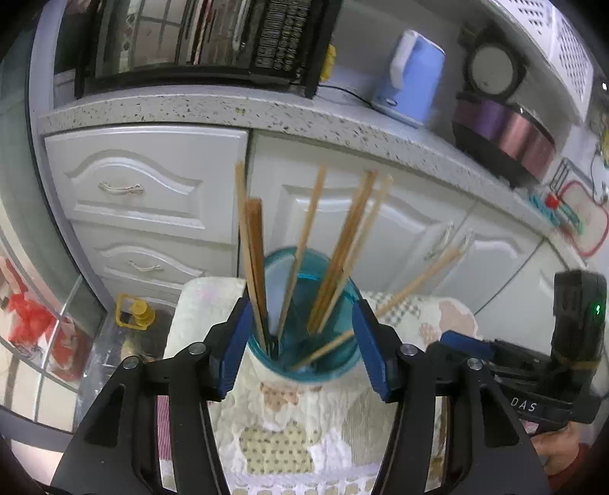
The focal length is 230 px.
<question>How far is the blue kettle at (415, 76) from me, looking through this camera?
Options: 0.219 m | 0.389 m | 0.069 m | 0.123 m</question>
<answer>0.389 m</answer>
<question>Do you think the speckled countertop at (228, 110) or the patterned quilted cloth at (289, 430) is closer to the camera?
Options: the speckled countertop | the patterned quilted cloth</question>
<answer>the patterned quilted cloth</answer>
<question>Relative to the darker brown chopstick at (257, 263), how far back does the teal translucent cup at (305, 316) sit?
Options: 0.129 m | 0.068 m | 0.036 m</question>
<answer>0.068 m</answer>
